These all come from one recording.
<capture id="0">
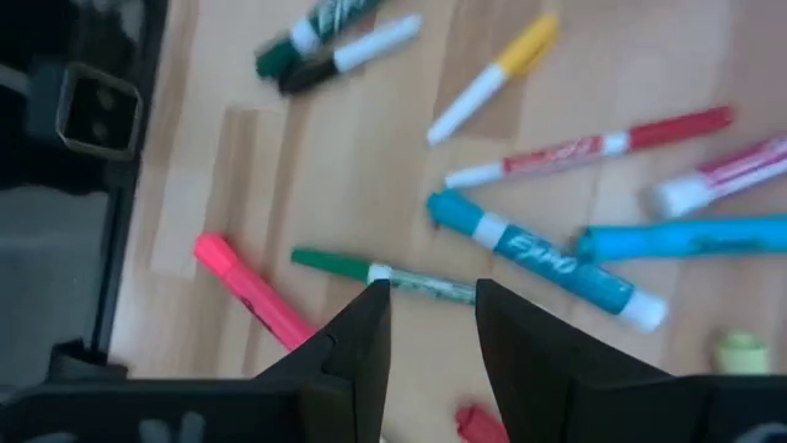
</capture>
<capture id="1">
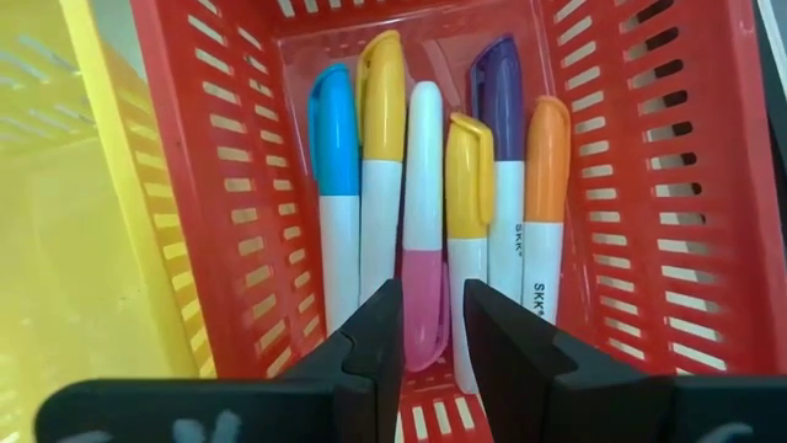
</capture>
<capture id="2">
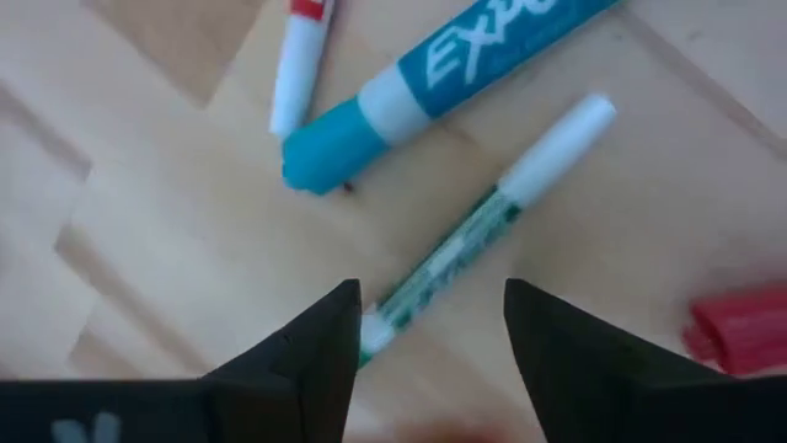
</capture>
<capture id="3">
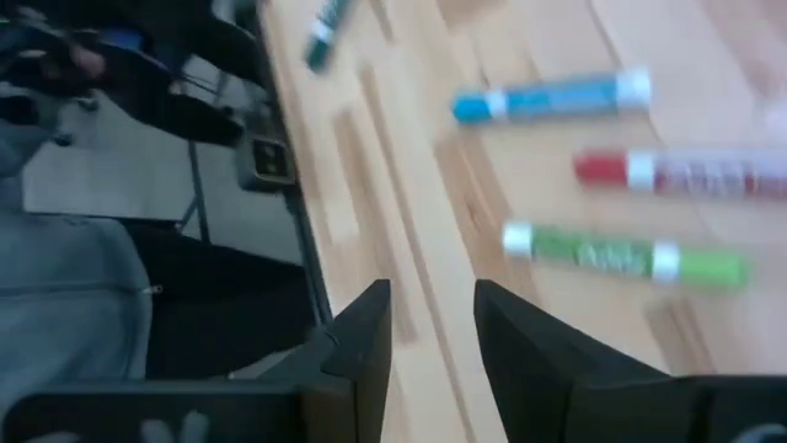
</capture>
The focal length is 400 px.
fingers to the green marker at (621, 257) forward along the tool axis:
103 mm.
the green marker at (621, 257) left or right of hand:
Right.
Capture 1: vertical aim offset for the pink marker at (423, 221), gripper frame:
Up: 14 mm.
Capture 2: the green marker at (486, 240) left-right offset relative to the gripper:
Right: 13 mm.
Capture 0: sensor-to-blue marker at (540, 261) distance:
192 mm.
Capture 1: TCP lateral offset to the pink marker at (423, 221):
Left: 2 mm.
